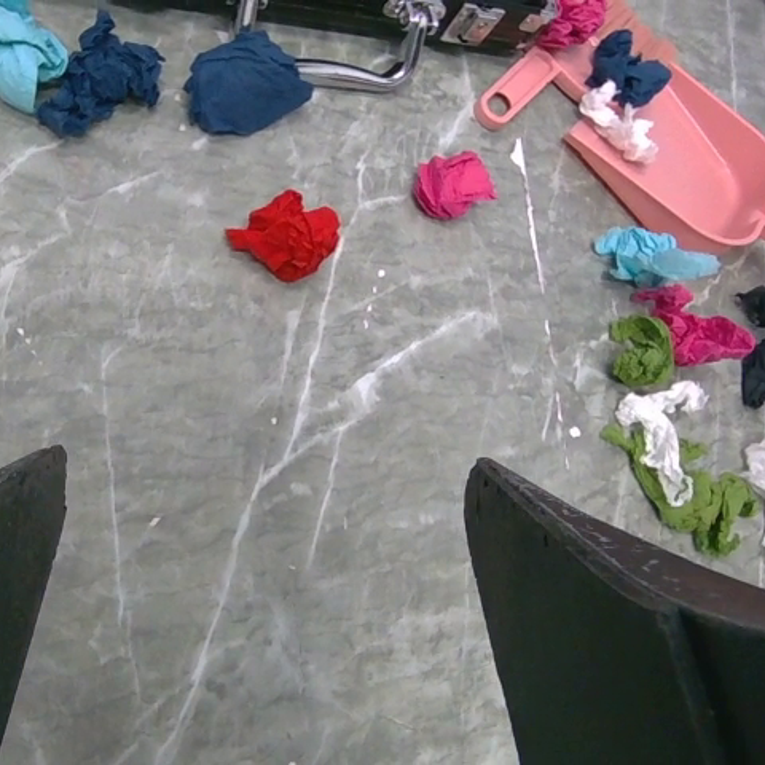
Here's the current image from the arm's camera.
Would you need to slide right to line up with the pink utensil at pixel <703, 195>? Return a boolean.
true
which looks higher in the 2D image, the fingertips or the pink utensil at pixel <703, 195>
the pink utensil at pixel <703, 195>
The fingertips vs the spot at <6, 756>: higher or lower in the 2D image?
higher
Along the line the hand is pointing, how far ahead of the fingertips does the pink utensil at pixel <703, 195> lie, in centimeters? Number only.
31.1
